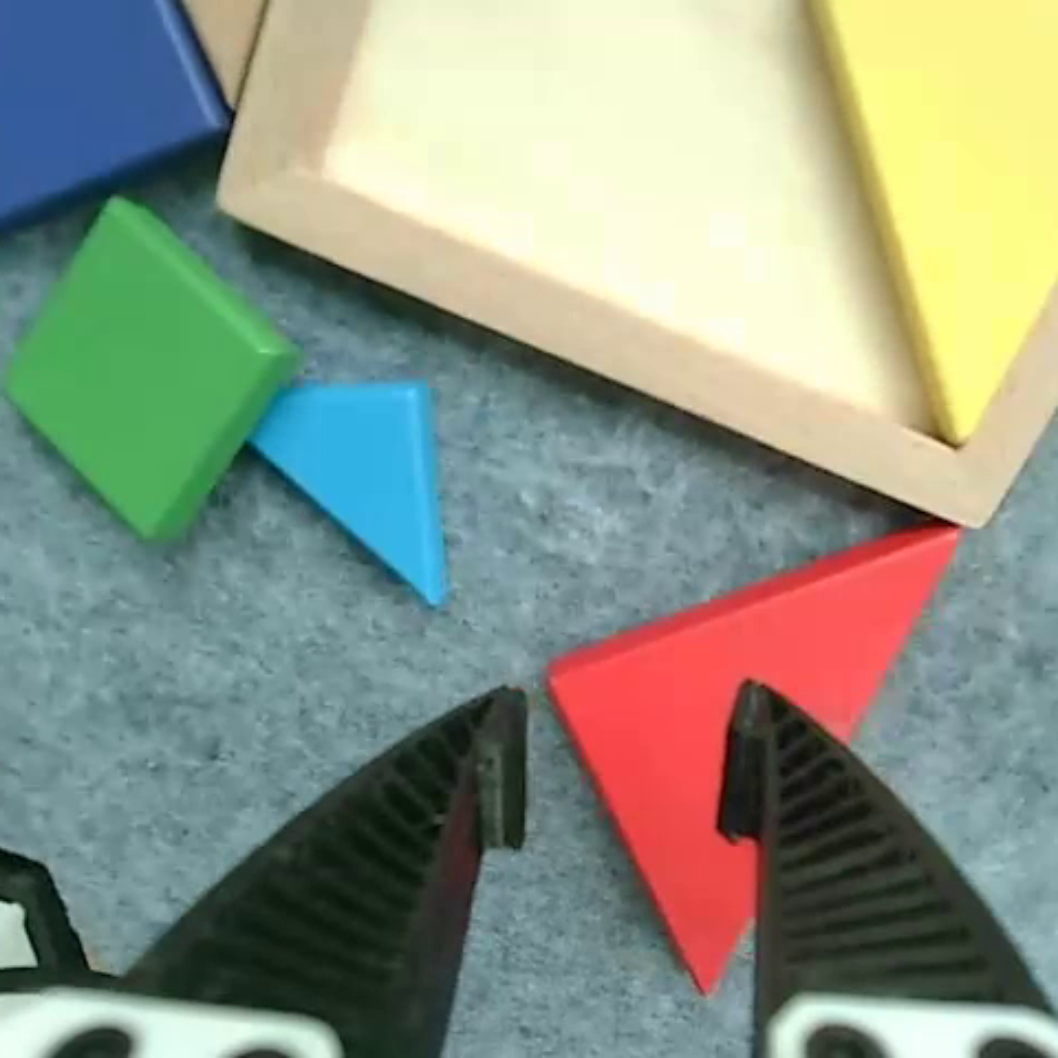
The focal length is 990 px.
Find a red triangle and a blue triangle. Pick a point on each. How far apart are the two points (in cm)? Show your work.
Red triangle: pixel (644, 699), depth: about 15.6 cm
Blue triangle: pixel (355, 446), depth: about 14.8 cm
Difference in the image plane: about 5.8 cm
Depth difference = 15.6 - 14.8 = 0.8 cm
Straight-line distance = sqrt(difference in the image plane^2 + depth difference^2) = sqrt(5.8^2 + 0.8^2) = 5.9 cm
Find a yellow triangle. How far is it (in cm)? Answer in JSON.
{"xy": [997, 111], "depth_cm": 12.9}
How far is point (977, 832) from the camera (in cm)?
17.2
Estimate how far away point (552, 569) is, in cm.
16.1
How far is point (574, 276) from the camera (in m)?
0.144
